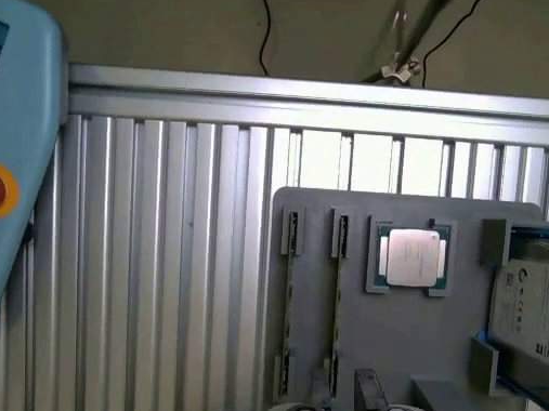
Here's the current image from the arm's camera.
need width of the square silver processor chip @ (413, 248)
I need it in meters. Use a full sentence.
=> The true width of the square silver processor chip @ (413, 248) is 0.038 m.
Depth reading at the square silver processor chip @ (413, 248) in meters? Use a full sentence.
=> In this image, the depth of the square silver processor chip @ (413, 248) is roughly 0.314 m.
